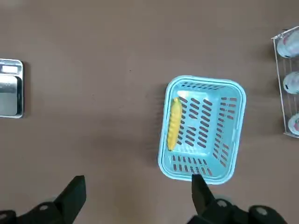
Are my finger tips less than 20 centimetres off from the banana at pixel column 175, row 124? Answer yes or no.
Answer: No.
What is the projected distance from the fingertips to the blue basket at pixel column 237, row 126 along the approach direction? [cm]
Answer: About 30.5 centimetres.
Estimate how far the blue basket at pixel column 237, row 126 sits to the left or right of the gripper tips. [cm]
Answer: Right: 22.9 centimetres.
